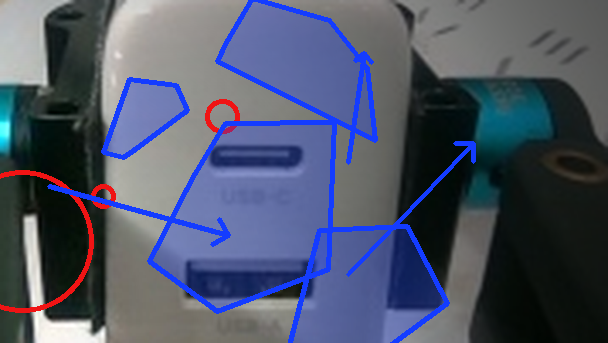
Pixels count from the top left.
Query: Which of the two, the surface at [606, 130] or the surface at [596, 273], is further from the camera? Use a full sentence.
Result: Of the surface at [606, 130] and the surface at [596, 273], the more remote from the camera is the surface at [606, 130].
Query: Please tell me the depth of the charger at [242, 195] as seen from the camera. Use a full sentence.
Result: The estimated depth of the charger at [242, 195] from the camera is 8.6 cm.
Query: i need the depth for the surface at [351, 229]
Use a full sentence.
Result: From the lens, the surface at [351, 229] is about 9.0 cm away.
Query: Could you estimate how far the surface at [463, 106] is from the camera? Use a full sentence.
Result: Seen from the camera, the surface at [463, 106] lies at a depth of 9.0 cm.
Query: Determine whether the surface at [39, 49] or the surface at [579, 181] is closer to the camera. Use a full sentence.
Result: In this photo, of the surface at [39, 49] and the surface at [579, 181], the one closer to the camera is the surface at [579, 181].
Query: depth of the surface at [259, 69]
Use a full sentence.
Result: The depth at the surface at [259, 69] is 8.1 cm.
